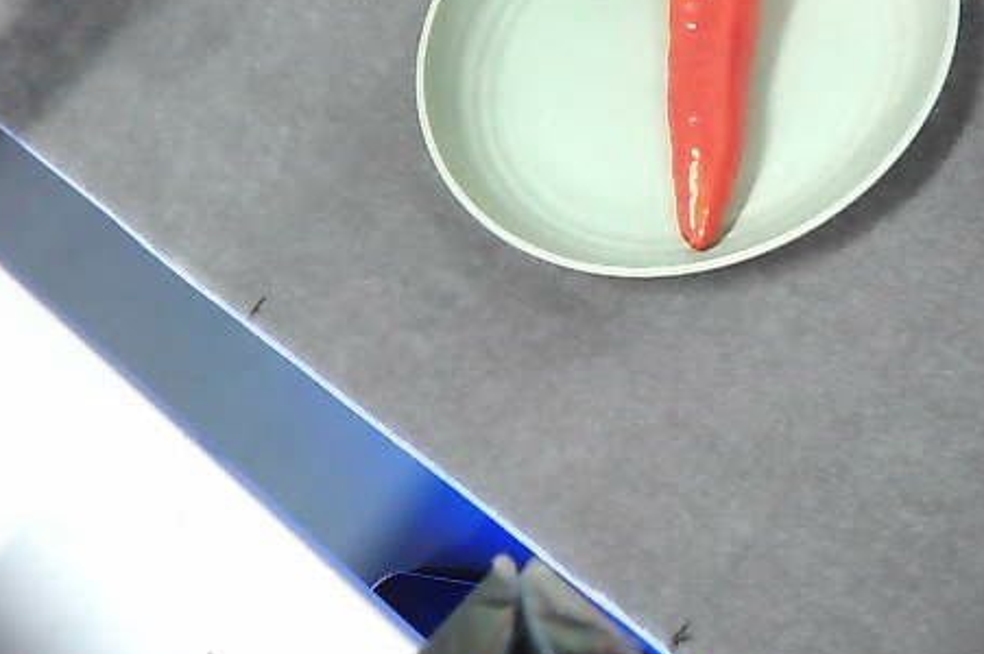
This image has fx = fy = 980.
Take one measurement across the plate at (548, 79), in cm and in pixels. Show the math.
Physical size ≈ 19.4 cm
Edges: (417, 79), (945, 79)
Apparent size = 945 - 417 = 528 px
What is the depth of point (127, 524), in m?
0.421
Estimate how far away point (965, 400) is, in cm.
32.0
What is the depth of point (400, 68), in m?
0.428
